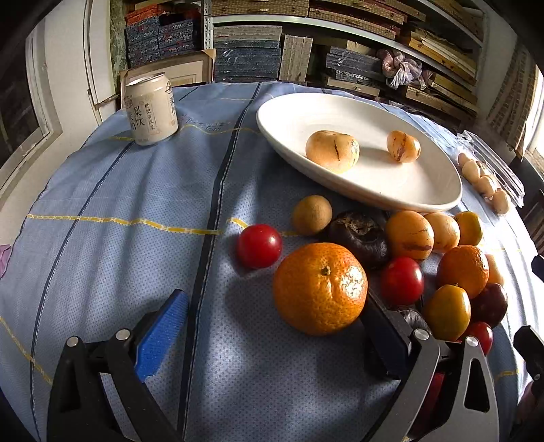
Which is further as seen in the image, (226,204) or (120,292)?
(226,204)

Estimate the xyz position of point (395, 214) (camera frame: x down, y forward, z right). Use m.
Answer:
(-0.012, 0.129, 0.086)

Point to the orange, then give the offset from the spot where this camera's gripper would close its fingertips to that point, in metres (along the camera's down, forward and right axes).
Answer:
(319,289), offset (-0.010, -0.044, 0.020)

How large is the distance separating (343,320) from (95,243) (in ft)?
0.63

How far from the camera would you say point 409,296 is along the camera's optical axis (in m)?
0.10

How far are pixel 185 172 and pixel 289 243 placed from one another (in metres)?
0.12

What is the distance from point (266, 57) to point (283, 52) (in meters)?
0.11

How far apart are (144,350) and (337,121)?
32.8 centimetres

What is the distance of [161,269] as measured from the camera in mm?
125

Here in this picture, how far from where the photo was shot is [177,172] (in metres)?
0.19

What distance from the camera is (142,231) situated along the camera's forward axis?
0.14 m

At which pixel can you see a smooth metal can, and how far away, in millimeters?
(151, 108), 184 millimeters

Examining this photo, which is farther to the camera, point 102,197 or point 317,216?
point 102,197

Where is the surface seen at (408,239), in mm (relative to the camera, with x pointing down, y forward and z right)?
(5, 115, 88)

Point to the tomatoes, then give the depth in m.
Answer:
(259, 245), 0.116 m

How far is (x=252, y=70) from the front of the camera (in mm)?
979

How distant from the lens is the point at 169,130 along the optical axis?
0.22 meters

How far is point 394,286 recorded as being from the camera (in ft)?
0.34

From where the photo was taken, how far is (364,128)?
26.9 cm
